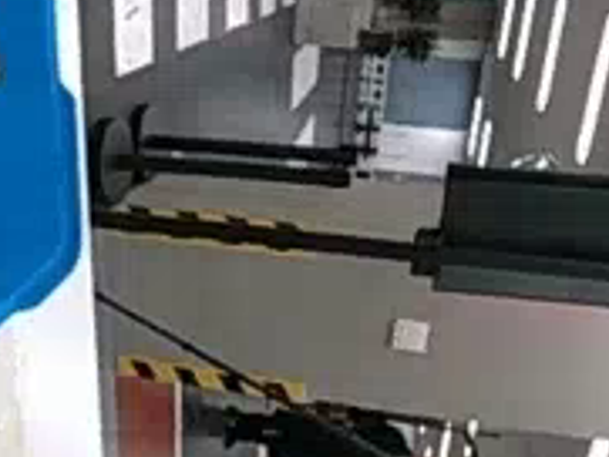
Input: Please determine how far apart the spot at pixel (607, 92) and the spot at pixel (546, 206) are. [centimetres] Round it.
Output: It's about 479 cm.
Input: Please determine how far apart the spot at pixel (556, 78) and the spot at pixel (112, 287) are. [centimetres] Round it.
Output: It's about 561 cm.
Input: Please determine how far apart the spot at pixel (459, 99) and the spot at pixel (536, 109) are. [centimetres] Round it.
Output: It's about 133 cm.
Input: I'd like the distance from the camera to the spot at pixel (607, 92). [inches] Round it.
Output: Estimated at 240 in.
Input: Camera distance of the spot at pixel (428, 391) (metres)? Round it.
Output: Close to 2.75 m.
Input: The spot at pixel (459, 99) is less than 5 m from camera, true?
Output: no
